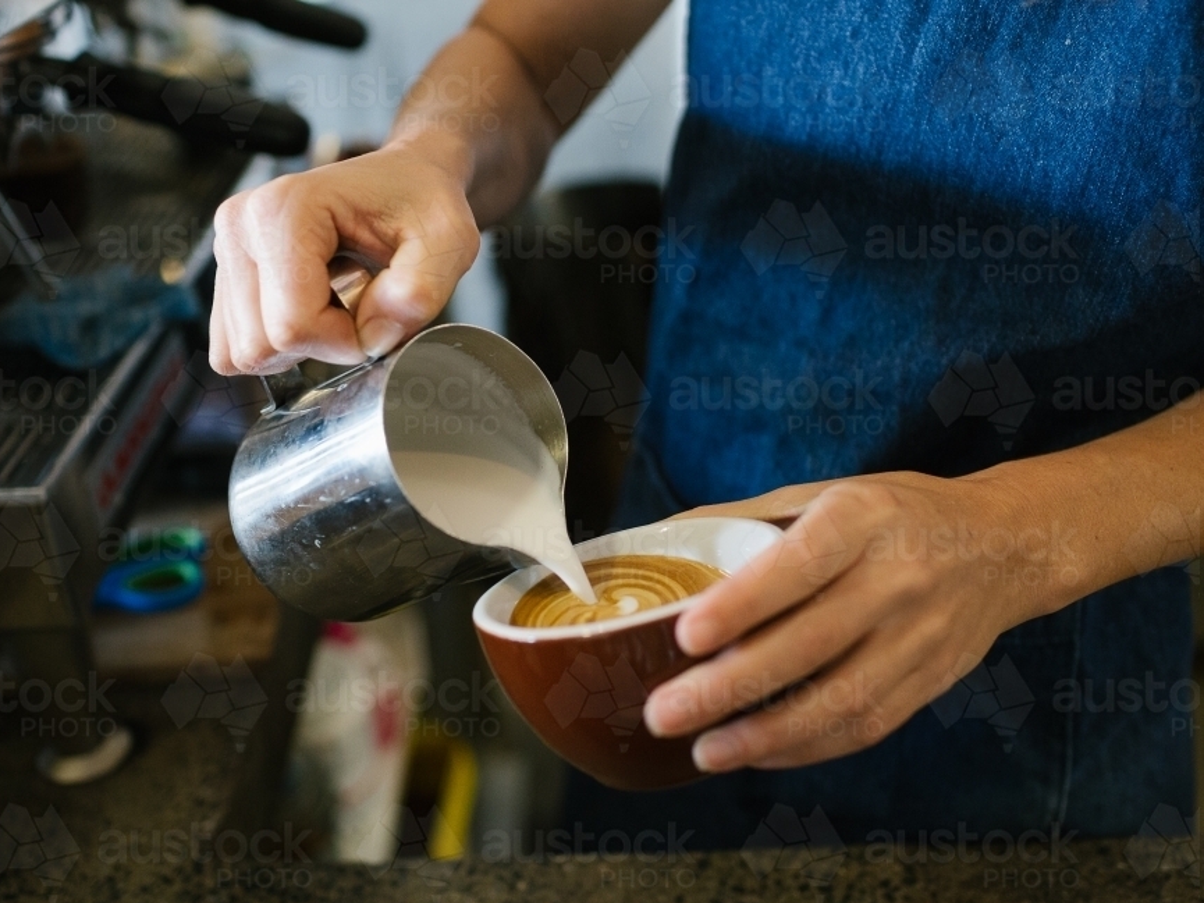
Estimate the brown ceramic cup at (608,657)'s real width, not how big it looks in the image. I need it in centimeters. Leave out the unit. 8.4
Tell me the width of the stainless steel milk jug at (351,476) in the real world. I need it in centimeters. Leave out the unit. 9.2
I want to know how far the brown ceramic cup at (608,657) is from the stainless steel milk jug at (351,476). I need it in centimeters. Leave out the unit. 9.5
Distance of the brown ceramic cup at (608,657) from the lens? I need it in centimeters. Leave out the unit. 53.0
